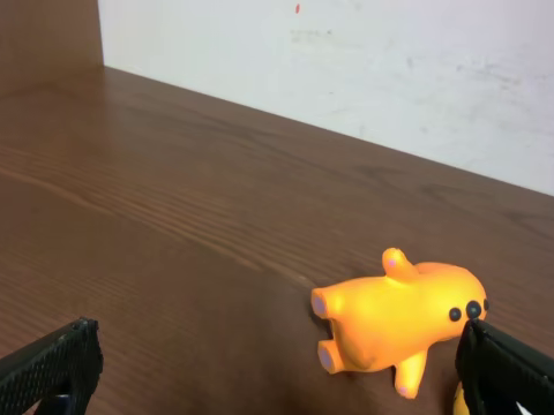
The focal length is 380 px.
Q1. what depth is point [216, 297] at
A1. 30.8 centimetres

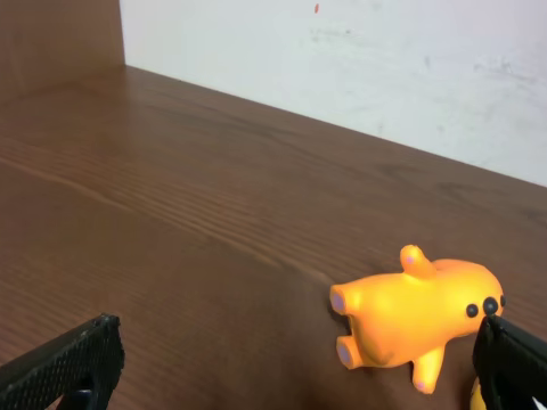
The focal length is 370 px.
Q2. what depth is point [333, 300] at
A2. 26.1 centimetres

